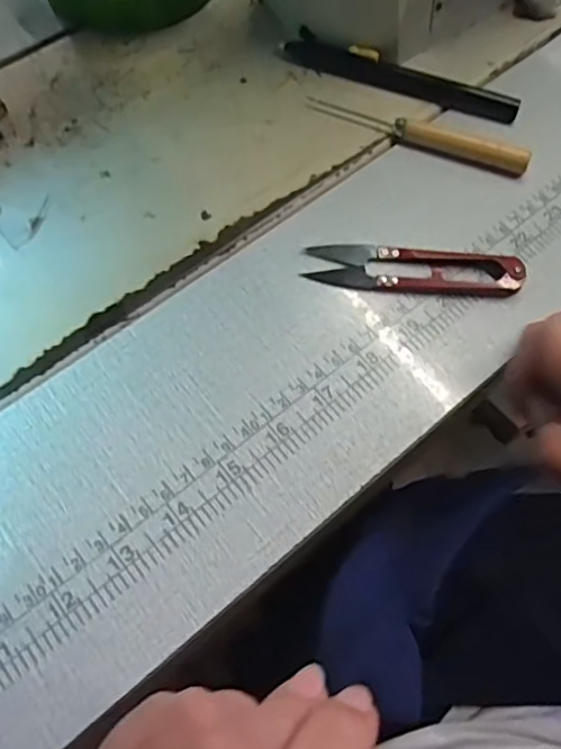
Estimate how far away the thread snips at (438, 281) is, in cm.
29.7
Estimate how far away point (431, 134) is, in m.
0.324
